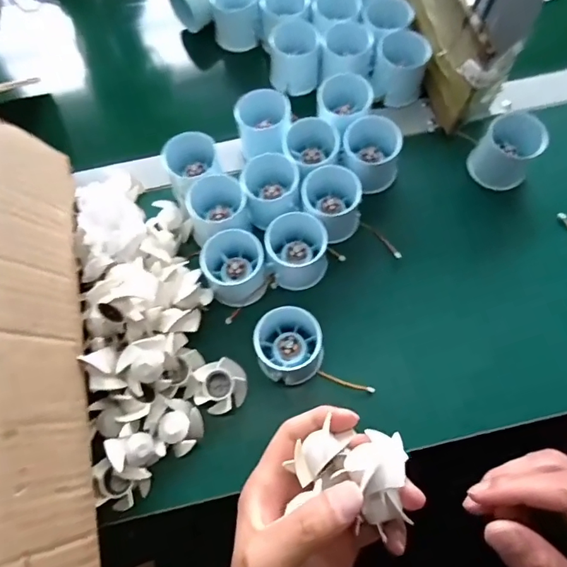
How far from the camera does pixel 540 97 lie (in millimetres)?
583

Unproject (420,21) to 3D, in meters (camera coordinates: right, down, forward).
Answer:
(0.142, -0.271, 0.481)

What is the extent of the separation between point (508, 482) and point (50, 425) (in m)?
0.286

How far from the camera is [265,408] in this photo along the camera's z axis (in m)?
0.402

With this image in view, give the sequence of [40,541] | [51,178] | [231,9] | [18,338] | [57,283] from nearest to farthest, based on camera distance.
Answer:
[40,541]
[18,338]
[57,283]
[51,178]
[231,9]

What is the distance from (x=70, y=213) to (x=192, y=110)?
0.619m

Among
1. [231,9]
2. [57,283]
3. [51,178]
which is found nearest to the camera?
[57,283]

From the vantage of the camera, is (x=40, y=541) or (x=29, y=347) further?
(x=29, y=347)

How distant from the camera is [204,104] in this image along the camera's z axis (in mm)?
946

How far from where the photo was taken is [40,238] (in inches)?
14.16

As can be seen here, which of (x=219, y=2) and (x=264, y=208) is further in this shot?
(x=219, y=2)

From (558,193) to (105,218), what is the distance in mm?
570

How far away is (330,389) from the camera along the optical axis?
40.3 cm

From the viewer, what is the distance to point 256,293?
0.421 meters

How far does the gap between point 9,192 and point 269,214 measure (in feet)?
0.681

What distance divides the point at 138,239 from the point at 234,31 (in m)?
0.284

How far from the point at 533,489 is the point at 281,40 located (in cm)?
47.9

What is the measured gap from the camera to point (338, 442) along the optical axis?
0.275 m

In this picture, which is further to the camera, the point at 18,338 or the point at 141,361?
the point at 141,361

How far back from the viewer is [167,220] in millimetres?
446

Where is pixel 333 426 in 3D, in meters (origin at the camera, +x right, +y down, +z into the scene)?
(0.030, 0.085, 0.276)

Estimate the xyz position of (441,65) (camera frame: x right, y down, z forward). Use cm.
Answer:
(15.5, -21.4, 45.7)

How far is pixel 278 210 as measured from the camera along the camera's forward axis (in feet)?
1.394
